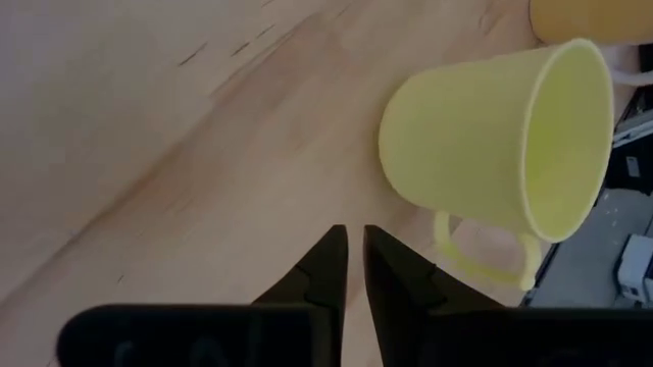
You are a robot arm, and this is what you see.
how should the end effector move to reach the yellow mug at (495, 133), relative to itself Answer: Right: 6 centimetres; up: 3 centimetres; forward: 3 centimetres.
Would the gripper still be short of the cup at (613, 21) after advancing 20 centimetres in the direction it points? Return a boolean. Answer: False
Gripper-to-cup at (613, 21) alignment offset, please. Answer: Right: 19 centimetres; up: 9 centimetres.
